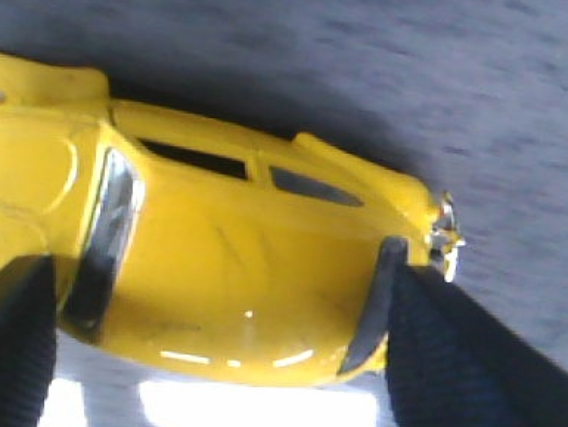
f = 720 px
**Checking: how far is the point at <431, 111> from my camera right now?**
Roughly 15.1 centimetres from the viewpoint.

**The point at <217, 383> is how far from the camera?**
It's roughly 15.6 centimetres from the lens.

**How much further from the camera does the point at <525, 175> appear to be than the point at <326, 182>?**
The point at <525, 175> is farther by 3.6 centimetres.

